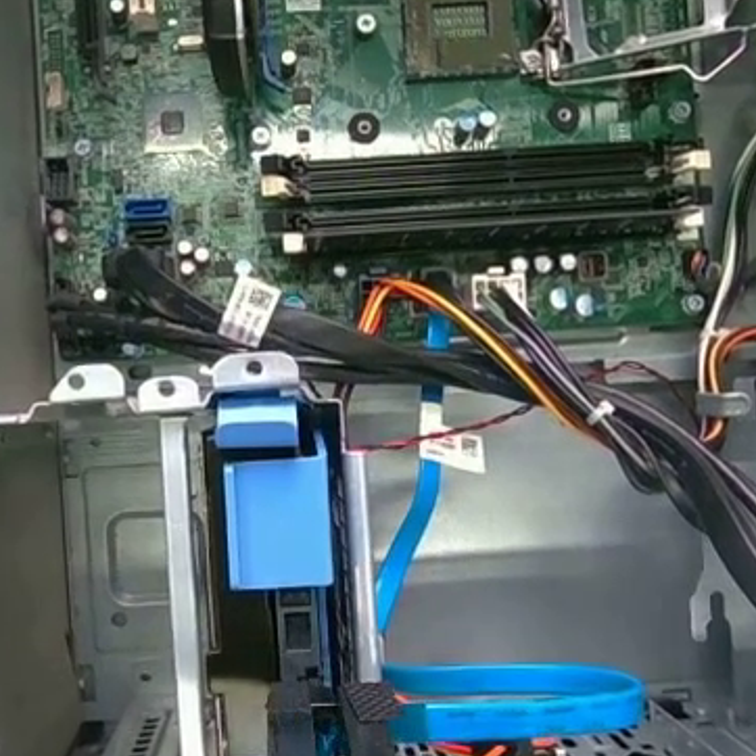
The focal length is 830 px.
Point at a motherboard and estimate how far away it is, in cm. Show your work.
Position in the image: (299, 92)
Endpoints: (44, 112), (694, 112)
Size in pixels = 694 - 44 = 650 px
Physical size ~ 24.2 cm
Distance from the camera = focal length * physical size / size in pixels = 830 * 24.2 / 650 = 30.9 cm
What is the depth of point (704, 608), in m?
0.267
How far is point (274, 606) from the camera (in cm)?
17.3
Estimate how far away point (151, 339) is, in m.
0.258
